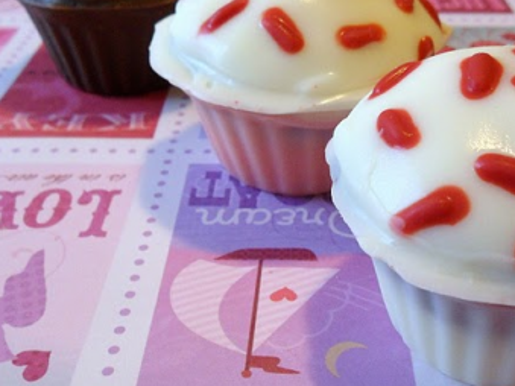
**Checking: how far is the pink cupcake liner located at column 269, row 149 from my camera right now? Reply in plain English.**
The camera sees the pink cupcake liner located at column 269, row 149 at a depth of 16 cm.

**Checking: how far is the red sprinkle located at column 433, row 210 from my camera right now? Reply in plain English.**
The camera sees the red sprinkle located at column 433, row 210 at a depth of 12 cm.

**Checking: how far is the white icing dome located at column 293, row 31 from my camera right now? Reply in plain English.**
The camera sees the white icing dome located at column 293, row 31 at a depth of 15 cm.

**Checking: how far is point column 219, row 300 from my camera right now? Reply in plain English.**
The camera sees point column 219, row 300 at a depth of 15 cm.

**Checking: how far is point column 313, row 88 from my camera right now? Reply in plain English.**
The camera sees point column 313, row 88 at a depth of 15 cm.

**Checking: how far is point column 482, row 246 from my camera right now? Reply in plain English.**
The camera sees point column 482, row 246 at a depth of 12 cm.

